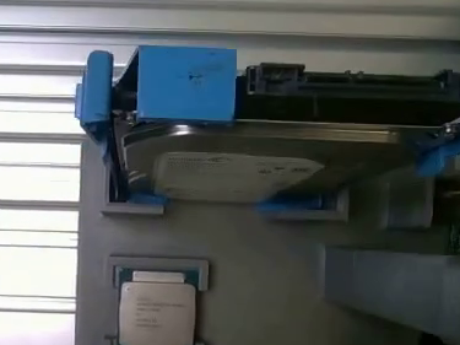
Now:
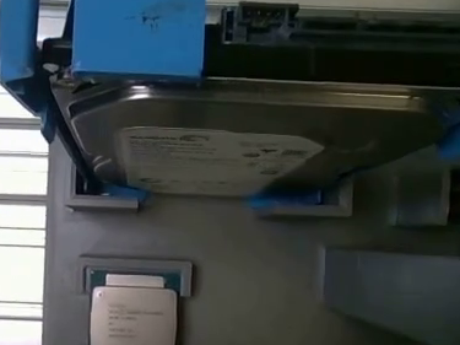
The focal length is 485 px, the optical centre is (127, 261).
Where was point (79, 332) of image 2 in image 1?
[108, 322]
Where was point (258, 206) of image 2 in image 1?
[267, 211]
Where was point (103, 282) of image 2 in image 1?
[131, 279]
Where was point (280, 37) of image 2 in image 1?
[291, 89]
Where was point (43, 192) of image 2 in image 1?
[76, 199]
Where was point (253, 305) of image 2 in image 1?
[262, 298]
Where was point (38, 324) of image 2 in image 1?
[71, 316]
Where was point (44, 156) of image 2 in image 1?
[77, 167]
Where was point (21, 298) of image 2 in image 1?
[55, 293]
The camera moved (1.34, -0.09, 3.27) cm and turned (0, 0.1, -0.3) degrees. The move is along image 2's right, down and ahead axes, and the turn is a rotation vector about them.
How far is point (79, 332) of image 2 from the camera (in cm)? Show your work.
Same point in image 1: (108, 322)
Lens distortion: small
Without the rotation = (108, 322) rotated by (0, -0.1, 0.3) degrees = (107, 322)
Parallax in x = 107 - 79 = 28 px
Pixels from centre = 107 - 127 = -20 px
Depth = (focal length * move right - pixels from centre * move ahead) / parallax = (485 * 1.34 - (-20) * 3.27) / 28 = (649.9 - (-65.4)) / 28 = 715.3 / 28 = 25.5 cm
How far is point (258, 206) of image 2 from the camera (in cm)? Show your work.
Same point in image 1: (267, 211)
Lens distortion: small
Without the rotation = (267, 211) rotated by (0, -0.1, 0.3) degrees = (266, 212)
Parallax in x = 266 - 258 = 8 px, too small to triangulate
Depth by eye: about 24.4 cm
